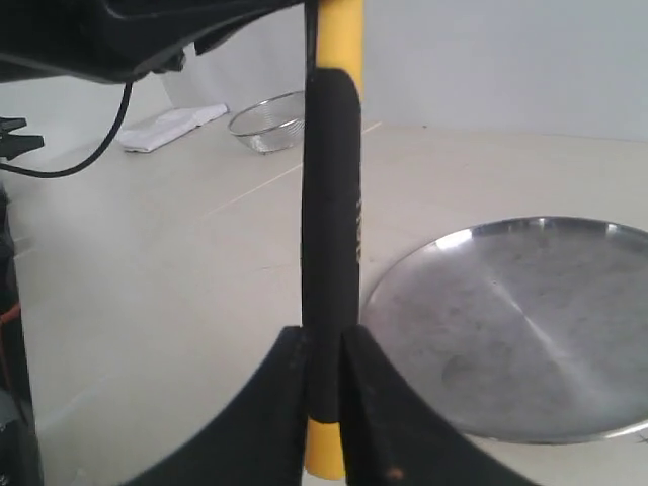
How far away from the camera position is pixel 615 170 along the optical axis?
56.7 centimetres

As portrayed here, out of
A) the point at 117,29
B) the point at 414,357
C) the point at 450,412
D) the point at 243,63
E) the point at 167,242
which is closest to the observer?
the point at 117,29

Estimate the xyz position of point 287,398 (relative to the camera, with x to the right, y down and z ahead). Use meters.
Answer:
(-0.006, 0.030, 0.084)

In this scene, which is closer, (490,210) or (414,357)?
(414,357)

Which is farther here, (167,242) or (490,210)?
(167,242)

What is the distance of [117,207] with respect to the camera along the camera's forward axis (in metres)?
1.036

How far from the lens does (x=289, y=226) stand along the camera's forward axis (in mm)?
695

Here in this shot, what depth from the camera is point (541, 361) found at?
1.165 ft

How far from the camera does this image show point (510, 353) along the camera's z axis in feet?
1.215

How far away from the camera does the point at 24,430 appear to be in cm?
45.6

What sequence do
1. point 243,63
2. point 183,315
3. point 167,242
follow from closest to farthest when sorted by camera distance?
point 183,315
point 167,242
point 243,63

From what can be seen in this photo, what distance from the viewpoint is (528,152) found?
0.674m

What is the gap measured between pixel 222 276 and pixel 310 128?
50.3 cm

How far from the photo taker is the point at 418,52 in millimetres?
813

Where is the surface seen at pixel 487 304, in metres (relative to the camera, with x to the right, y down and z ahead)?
(0.140, 0.069, 0.426)

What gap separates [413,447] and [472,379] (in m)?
0.315

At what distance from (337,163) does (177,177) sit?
1.001 meters

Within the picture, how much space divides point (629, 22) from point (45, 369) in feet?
2.452

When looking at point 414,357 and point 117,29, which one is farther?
point 414,357

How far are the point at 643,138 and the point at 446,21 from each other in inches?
12.33

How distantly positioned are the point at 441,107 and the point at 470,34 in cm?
14.0

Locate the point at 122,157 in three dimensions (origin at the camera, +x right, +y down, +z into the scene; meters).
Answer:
(-0.584, -0.190, 1.463)

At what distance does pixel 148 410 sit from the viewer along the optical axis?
44.5cm
